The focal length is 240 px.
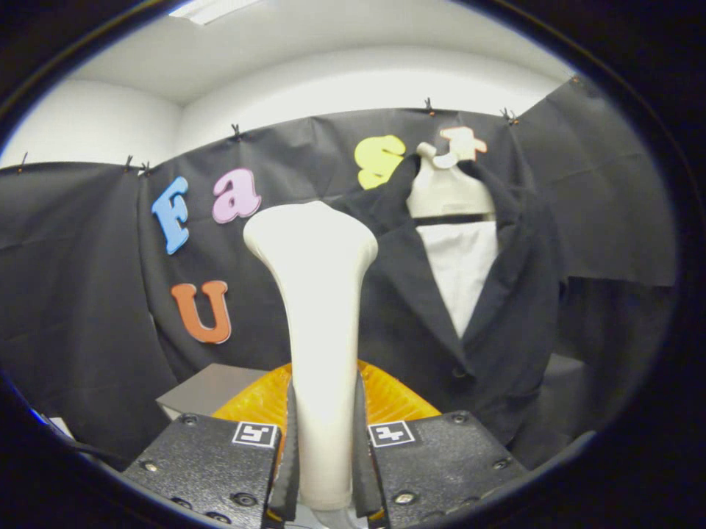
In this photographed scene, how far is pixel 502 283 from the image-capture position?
0.870ft

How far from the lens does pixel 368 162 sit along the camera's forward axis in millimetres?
723

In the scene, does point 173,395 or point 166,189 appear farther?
point 166,189

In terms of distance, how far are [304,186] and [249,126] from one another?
47.4 cm

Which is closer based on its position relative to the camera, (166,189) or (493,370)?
(493,370)

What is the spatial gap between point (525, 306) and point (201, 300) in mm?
923

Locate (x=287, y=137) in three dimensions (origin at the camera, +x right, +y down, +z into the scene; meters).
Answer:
(-0.220, -0.531, 0.712)

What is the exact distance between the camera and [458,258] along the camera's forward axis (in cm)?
28.4

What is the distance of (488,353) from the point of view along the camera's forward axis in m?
0.263

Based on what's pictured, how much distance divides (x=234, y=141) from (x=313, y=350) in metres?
0.943

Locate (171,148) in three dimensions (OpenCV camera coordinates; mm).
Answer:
(-1008, -786, 880)

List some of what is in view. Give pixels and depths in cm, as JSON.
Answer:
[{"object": "dark jacket", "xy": [411, 308], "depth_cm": 26.5}, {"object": "white garment steamer", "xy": [316, 294], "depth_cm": 11.7}]

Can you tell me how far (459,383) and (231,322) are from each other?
747 millimetres

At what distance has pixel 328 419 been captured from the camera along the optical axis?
0.277 feet

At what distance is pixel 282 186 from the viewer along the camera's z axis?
2.388 feet

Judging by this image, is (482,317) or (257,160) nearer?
(482,317)

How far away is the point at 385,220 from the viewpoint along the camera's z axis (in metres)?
0.287

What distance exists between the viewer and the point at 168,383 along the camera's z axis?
2.338 ft
